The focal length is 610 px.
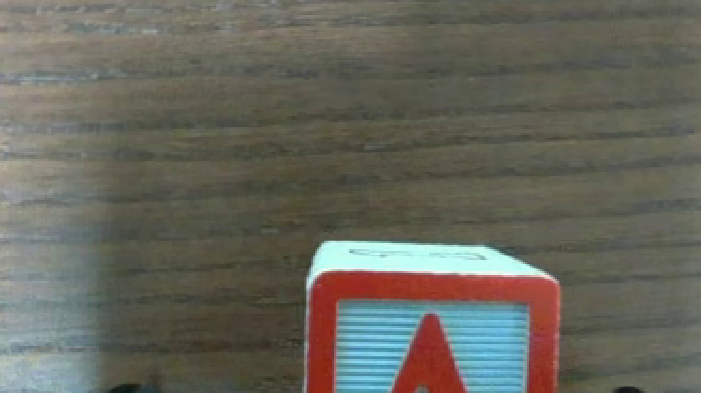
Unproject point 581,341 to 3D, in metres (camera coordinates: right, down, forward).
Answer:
(0.040, 0.025, 0.102)

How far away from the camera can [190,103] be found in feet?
0.33

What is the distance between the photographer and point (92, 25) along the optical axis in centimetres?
9.9

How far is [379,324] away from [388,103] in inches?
1.66

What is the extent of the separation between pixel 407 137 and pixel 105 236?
2.03 inches

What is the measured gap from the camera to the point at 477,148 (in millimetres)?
101

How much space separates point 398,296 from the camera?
71mm

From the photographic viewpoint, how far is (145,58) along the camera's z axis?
0.325 feet

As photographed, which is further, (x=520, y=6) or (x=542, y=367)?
(x=520, y=6)

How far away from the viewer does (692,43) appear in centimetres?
10.1

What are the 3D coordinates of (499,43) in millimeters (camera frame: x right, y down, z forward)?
(25, -25, 100)

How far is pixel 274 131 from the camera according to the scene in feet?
0.33

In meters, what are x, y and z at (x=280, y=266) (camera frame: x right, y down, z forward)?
(-0.011, 0.012, 0.101)

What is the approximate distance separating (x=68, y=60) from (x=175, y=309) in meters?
0.04

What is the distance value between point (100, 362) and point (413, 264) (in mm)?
57

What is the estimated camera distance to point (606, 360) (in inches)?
4.03

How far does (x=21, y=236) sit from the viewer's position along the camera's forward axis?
0.326 feet

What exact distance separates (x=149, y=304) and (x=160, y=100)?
3.3 centimetres

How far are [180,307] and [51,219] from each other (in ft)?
0.08

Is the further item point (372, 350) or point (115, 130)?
point (115, 130)
